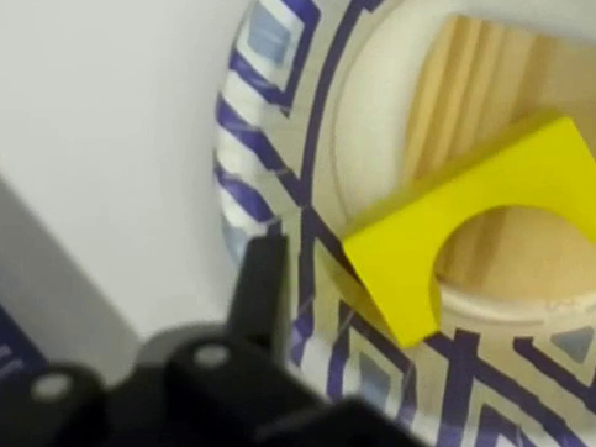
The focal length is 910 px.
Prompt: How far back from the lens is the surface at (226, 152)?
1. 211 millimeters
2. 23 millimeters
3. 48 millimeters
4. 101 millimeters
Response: 1. 211 millimeters

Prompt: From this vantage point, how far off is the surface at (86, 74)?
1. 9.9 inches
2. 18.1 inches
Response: 1. 9.9 inches

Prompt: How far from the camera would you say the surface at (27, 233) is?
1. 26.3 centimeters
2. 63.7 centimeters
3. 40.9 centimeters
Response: 1. 26.3 centimeters

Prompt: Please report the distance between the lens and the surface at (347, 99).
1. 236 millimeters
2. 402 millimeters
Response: 1. 236 millimeters

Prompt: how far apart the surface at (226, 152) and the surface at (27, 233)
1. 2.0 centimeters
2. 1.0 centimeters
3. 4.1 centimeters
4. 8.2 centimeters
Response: 4. 8.2 centimeters

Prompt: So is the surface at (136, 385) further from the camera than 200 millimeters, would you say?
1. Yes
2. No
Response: 2. No

